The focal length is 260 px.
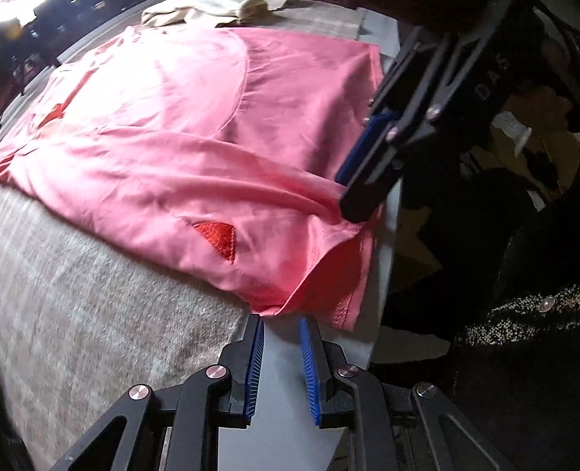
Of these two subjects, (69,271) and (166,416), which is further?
(69,271)

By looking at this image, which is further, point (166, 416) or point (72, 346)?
point (72, 346)

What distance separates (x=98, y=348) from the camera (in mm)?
129

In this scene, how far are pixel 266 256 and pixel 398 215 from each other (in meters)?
0.105

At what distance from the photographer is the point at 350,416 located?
0.065 meters

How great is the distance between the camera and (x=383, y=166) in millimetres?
118

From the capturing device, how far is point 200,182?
0.548 ft

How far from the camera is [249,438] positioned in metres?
0.117

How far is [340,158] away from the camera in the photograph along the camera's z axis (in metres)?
0.194

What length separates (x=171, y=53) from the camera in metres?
0.264

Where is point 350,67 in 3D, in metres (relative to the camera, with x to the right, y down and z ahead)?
(0.070, -0.196, 0.248)

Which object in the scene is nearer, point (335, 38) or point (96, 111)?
point (96, 111)

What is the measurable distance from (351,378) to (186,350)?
4.21 inches

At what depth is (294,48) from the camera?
0.877 ft

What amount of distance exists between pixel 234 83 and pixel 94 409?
1.022 feet

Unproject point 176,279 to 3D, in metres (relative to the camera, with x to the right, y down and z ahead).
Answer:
(-0.073, 0.028, 0.154)

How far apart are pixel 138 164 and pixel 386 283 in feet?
0.686
